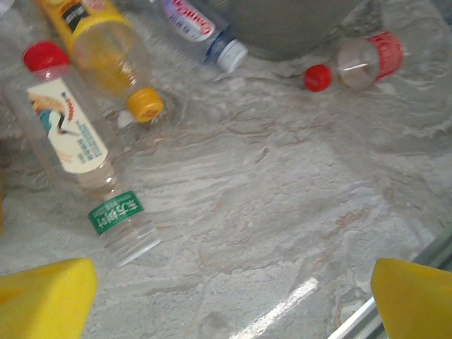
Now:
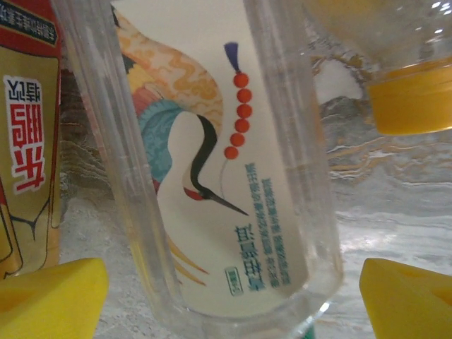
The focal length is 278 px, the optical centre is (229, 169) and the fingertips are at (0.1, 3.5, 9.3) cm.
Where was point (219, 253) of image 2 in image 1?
[74, 150]
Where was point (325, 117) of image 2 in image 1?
[128, 131]
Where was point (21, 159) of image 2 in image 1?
out of view
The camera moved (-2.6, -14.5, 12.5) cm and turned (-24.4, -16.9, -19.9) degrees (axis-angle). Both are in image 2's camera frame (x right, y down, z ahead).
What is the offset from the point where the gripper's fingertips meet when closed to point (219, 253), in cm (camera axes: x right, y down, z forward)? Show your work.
Same point in image 1: (74, 150)
Lens distortion: small
Without the rotation = (74, 150) rotated by (24.4, 16.9, 19.9) degrees = (189, -13)
Disparity in y = -13 - 253 = -266 px
Pixels from centre = -13 - 169 = -182 px
Depth = (focal length * move down - pixels from centre * move ahead) / disparity = (278 * (-14.5) - (-182) * 12.5) / (-266) = (-4031 - (-2275)) / (-266) = -1756 / (-266) = 6.6 cm
Right of the camera = (x - centre x) * depth / focal length = (219 - 229) * 6.6 / 278 = -0.2 cm
Down from the camera = (y - centre y) * depth / focal length = (253 - 169) * 6.6 / 278 = 2.0 cm
Offset = (right, down, depth) - fingertips = (-0.2, 2.0, 6.6) - (0.1, 3.5, 9.3) = (-0.3, -1.5, -2.7) cm
Would the fingertips close on that exact spot? no
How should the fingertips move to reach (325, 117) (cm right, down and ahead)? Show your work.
Same point in image 1: (128, 131)
Lens distortion: small
Without the rotation = (128, 131) rotated by (24.4, 16.9, 19.9) degrees = (247, -22)
Disparity in y = -22 - 117 = -139 px
Pixels from centre = -22 - 169 = -191 px
Depth = (focal length * move down - pixels from centre * move ahead) / disparity = (278 * (-14.5) - (-191) * 12.5) / (-139) = (-4031 - (-2387.5)) / (-139) = -1643.5 / (-139) = 11.8 cm
Right of the camera = (x - centre x) * depth / focal length = (325 - 229) * 11.8 / 278 = 4.1 cm
Down from the camera = (y - centre y) * depth / focal length = (117 - 169) * 11.8 / 278 = -2.2 cm
Offset = (right, down, depth) - fingertips = (4.1, -2.2, 11.8) - (0.1, 3.5, 9.3) = (4.0, -5.7, 2.5) cm
Would the fingertips close on that exact spot? no
